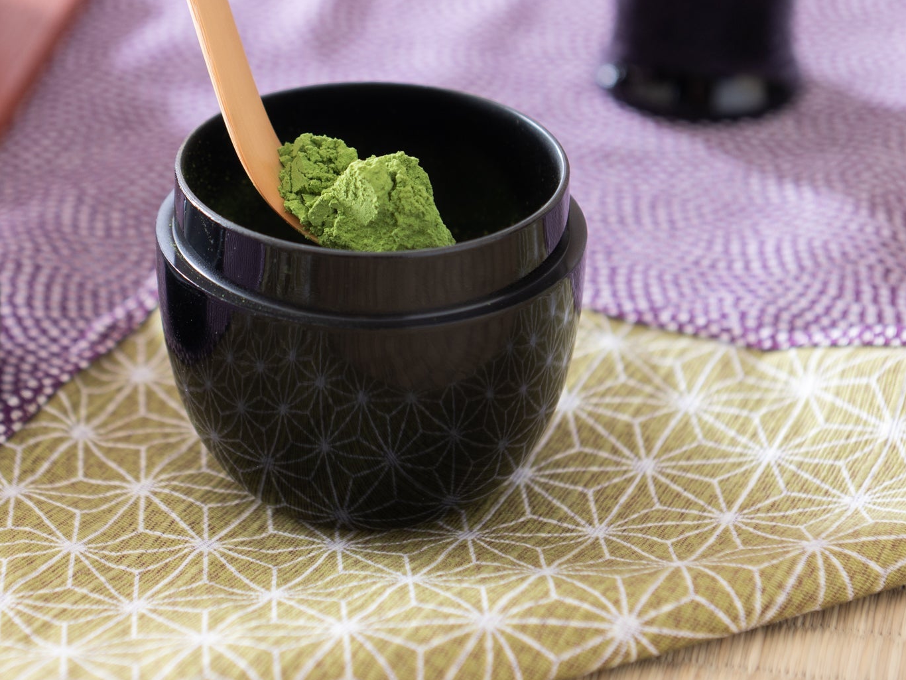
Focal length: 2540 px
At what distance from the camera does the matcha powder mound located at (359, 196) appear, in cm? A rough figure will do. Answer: About 36 cm
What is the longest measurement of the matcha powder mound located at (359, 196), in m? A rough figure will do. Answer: About 0.03 m
